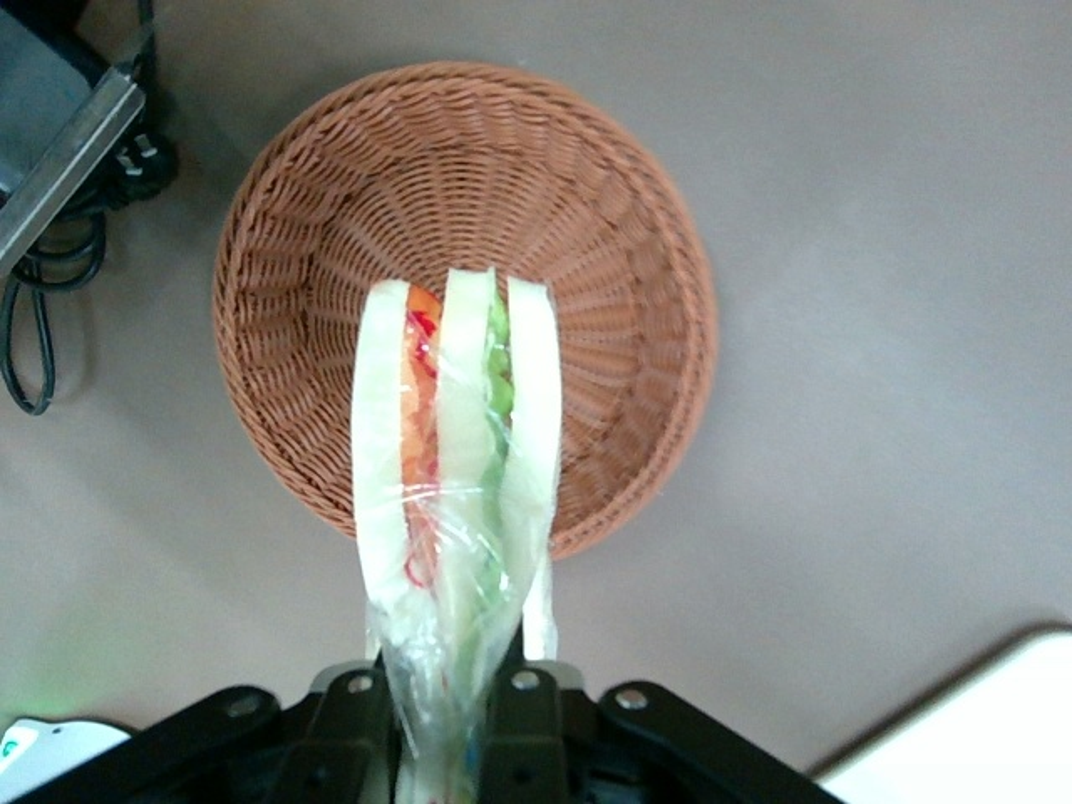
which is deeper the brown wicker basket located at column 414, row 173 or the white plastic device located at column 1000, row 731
The white plastic device is further away.
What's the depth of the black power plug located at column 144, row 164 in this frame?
I'd say 0.392m.
